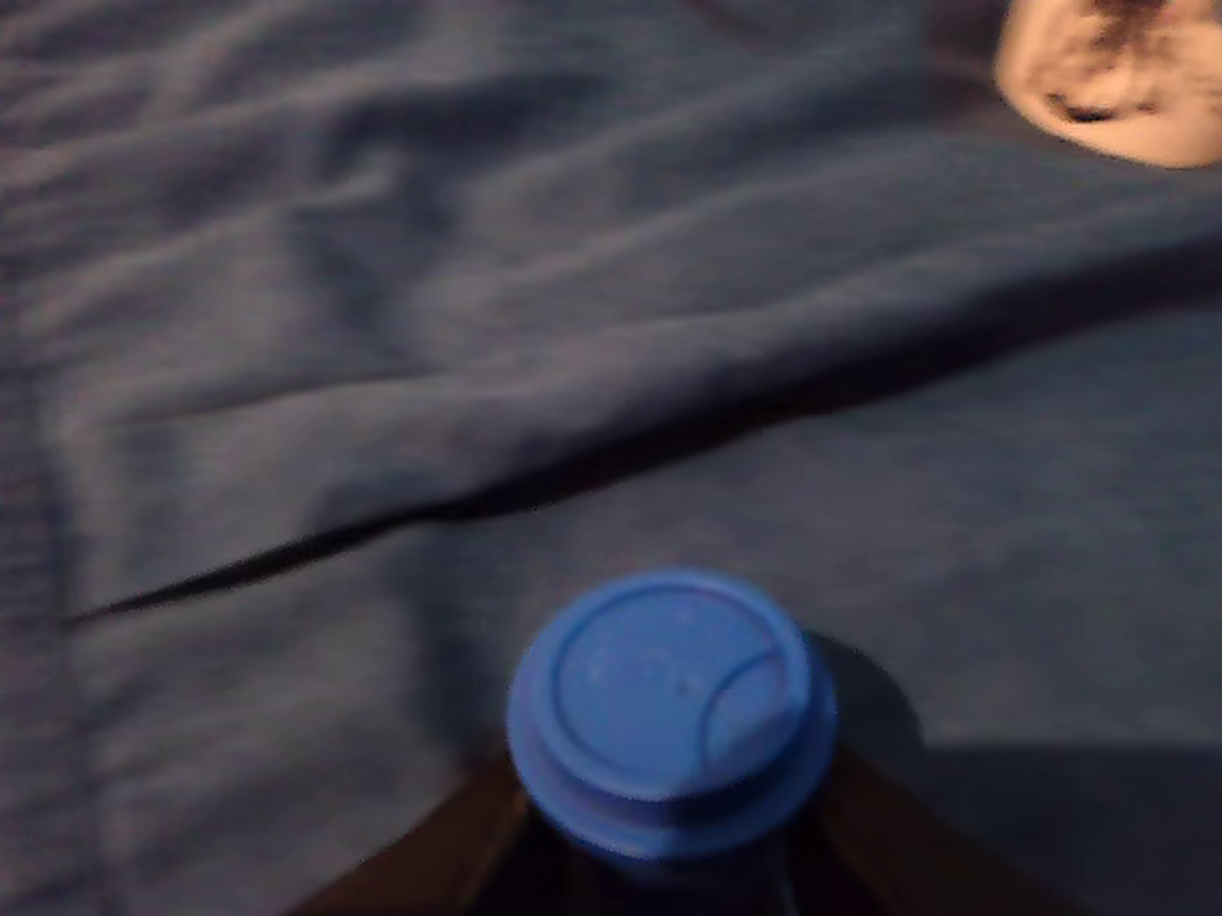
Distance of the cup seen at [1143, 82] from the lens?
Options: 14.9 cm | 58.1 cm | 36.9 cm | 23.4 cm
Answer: 23.4 cm
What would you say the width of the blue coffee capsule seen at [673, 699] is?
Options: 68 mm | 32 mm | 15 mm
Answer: 32 mm
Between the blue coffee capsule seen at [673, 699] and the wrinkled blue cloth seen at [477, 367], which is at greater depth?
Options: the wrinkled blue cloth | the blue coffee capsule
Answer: the wrinkled blue cloth
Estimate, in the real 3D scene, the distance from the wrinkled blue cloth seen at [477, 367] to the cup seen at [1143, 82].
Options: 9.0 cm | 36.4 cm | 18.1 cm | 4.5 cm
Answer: 18.1 cm
